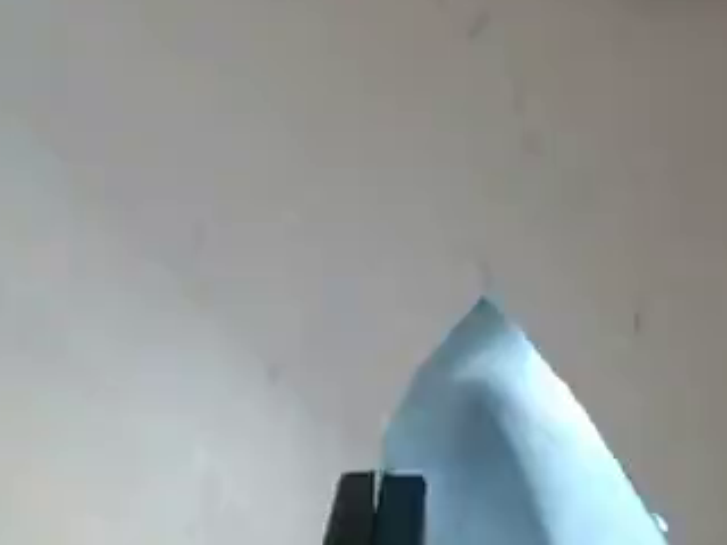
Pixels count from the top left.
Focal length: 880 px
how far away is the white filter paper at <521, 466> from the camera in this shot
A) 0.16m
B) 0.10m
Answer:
A
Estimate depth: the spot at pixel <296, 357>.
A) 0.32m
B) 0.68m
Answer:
A
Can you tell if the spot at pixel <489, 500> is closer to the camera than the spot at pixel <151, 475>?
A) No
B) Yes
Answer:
B
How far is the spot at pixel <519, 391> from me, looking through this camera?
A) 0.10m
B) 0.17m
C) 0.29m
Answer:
B
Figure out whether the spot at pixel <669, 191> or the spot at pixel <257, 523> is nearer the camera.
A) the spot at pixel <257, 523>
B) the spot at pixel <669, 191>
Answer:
B
